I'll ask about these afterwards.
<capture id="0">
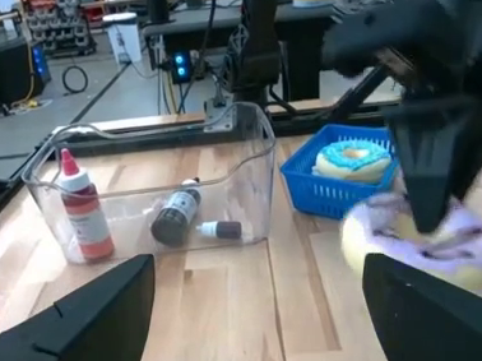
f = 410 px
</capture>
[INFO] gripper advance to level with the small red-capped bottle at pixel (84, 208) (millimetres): 282
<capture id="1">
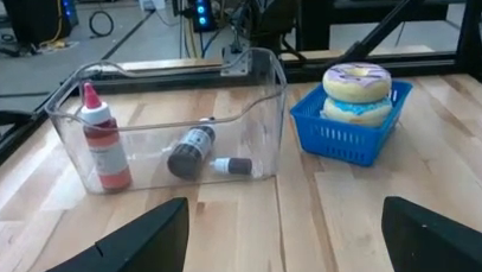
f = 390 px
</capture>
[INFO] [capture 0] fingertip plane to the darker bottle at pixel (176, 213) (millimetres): 289
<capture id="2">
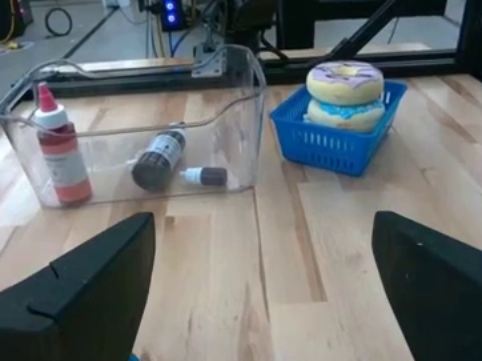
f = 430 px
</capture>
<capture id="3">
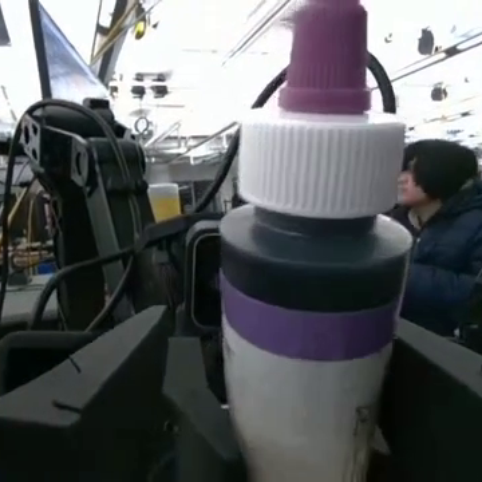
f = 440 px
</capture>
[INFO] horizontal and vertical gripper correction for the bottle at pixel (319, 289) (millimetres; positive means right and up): (5, 26)
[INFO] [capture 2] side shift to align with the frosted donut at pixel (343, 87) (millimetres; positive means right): 108
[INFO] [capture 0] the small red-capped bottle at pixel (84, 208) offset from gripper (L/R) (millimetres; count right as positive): -149
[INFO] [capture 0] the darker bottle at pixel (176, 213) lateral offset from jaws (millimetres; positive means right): -59
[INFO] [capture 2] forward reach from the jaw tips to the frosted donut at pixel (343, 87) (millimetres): 342
